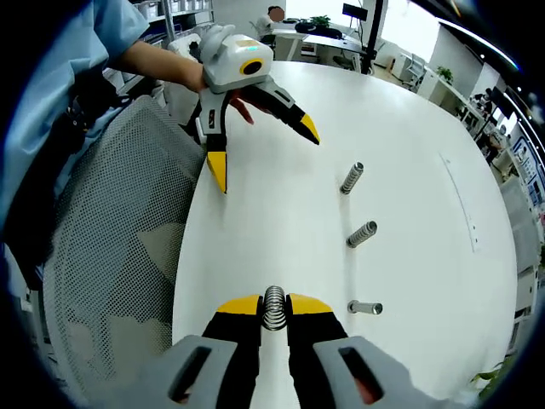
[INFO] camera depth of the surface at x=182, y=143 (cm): 24.9
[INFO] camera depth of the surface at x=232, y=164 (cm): 27.3
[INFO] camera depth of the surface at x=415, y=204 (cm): 24.9
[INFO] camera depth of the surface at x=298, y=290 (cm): 19.4
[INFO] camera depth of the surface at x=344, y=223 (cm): 23.2
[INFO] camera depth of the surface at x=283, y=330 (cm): 17.3
